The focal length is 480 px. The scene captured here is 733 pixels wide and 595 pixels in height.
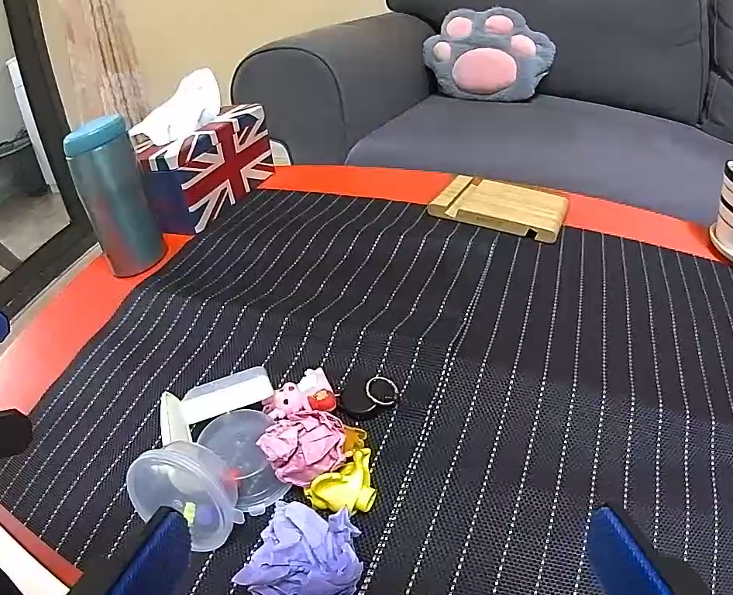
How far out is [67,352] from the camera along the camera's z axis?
0.367 meters

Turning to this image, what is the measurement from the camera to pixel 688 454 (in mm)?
232

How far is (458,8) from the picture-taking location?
96.6 centimetres

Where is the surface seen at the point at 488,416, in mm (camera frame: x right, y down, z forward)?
(73, 70, 272)

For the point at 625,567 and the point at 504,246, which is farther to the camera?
the point at 504,246

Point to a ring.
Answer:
[375, 390]

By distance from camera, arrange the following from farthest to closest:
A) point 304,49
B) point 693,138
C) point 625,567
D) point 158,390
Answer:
point 693,138 > point 304,49 > point 158,390 > point 625,567

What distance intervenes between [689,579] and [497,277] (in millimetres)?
330

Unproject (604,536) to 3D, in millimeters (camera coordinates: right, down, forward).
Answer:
(56, 54, 91)

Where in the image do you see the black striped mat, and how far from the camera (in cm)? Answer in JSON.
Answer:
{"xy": [542, 371], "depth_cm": 29.6}

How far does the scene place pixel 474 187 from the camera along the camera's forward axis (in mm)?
493

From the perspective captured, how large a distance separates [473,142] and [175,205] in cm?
48.3

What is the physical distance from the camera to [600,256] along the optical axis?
40.0cm

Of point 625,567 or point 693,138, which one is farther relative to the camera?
point 693,138

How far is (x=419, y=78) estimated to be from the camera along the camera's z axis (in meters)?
0.988

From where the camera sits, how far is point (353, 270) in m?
0.407

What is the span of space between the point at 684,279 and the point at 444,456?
0.294 m

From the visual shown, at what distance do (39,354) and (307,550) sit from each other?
34.7 centimetres

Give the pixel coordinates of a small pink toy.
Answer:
[301, 398]

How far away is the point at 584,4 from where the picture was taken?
0.838 m
